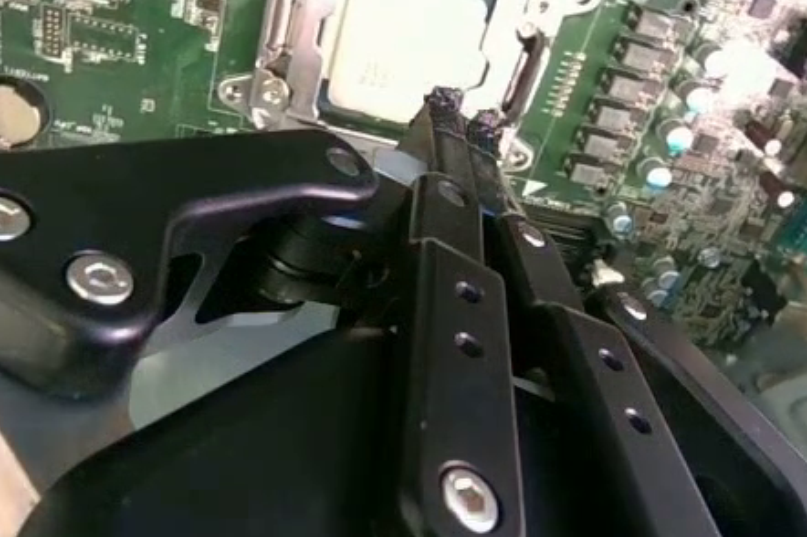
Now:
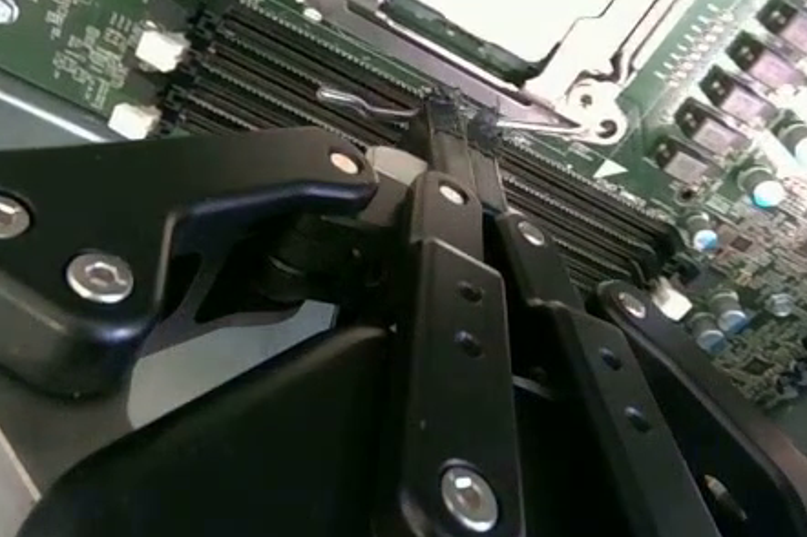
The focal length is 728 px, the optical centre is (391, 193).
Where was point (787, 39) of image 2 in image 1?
[628, 64]
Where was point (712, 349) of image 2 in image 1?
[667, 304]
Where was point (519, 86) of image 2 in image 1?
hidden
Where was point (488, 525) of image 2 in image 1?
on the gripper
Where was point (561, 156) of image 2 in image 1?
hidden
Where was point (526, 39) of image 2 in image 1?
hidden
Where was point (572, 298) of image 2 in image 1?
on the gripper
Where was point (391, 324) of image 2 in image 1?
on the gripper
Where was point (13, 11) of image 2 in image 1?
hidden
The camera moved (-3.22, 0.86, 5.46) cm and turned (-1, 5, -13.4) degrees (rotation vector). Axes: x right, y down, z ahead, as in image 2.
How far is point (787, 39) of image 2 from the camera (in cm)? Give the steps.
Same point in image 1: (628, 64)
Lens distortion: small
Without the rotation = (628, 64) rotated by (1, -5, 13.4) degrees = (585, 104)
Shift in x = 585 - 787 = -202 px
Pixels from centre = 585 - 391 = 194 px
Depth = (focal length × move right - pixels from centre × move ahead) / shift = (728 × (-3.22) - 194 × 5.46) / (-202) = (-2344.16 - 1059.24) / (-202) = -3403.4 / (-202) = 16.8 cm
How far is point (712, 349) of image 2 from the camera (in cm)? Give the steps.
Same point in image 1: (667, 304)
Lens distortion: small
Without the rotation = (667, 304) rotated by (1, -5, 13.4) degrees = (566, 340)
Shift in x = 566 - 712 = -146 px
Pixels from centre = 566 - 391 = 175 px
Depth = (focal length × move right - pixels from centre × move ahead) / shift = (728 × (-3.22) - 175 × 5.46) / (-146) = (-2344.16 - 955.5) / (-146) = -3299.66 / (-146) = 22.6 cm
